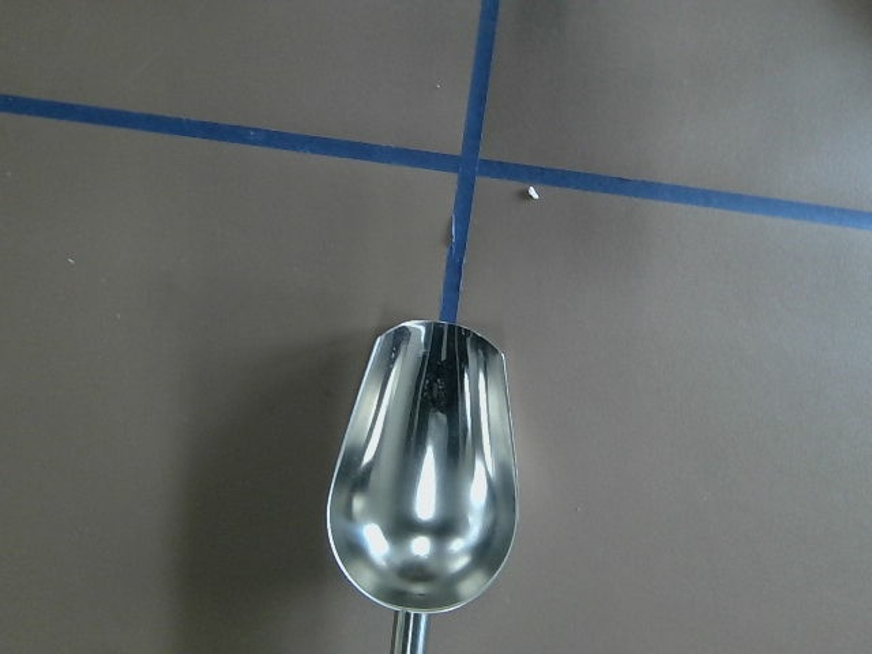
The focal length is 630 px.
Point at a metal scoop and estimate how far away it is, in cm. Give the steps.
Location: (423, 504)
Opposite edges: (331, 487), (515, 487)
Apparent size = 515 − 331 = 184 px
Real size ≈ 9.7 cm
Distance = focal length × real size ÷ apparent size = 630 × 9.7 ÷ 184 = 33.2 cm
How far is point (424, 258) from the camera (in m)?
0.360
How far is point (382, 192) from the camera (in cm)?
35.8
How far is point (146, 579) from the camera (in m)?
0.360
